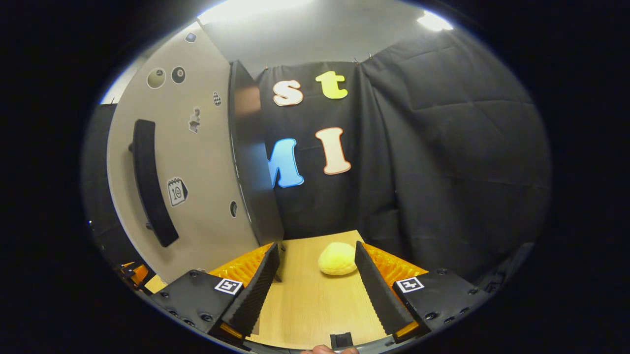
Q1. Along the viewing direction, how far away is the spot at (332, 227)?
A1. About 93.3 cm.

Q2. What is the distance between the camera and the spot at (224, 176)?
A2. 31.8 cm from the camera.

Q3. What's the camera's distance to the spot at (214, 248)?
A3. Approximately 21.1 cm.

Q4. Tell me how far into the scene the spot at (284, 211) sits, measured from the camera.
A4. Close to 89.1 cm.

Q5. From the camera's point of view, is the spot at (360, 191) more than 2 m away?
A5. No.

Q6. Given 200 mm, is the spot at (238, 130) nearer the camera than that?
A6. No.

